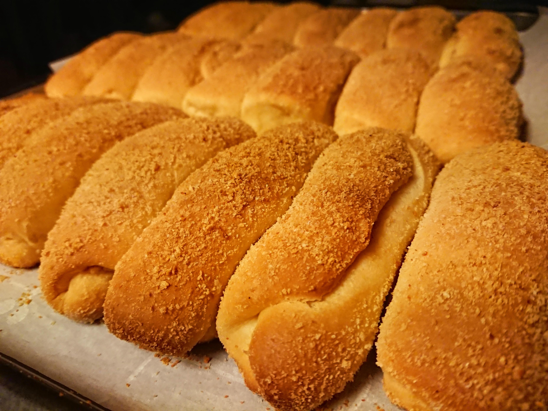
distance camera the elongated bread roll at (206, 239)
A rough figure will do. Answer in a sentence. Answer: The elongated bread roll at (206, 239) sits 0.19 metres from the camera.
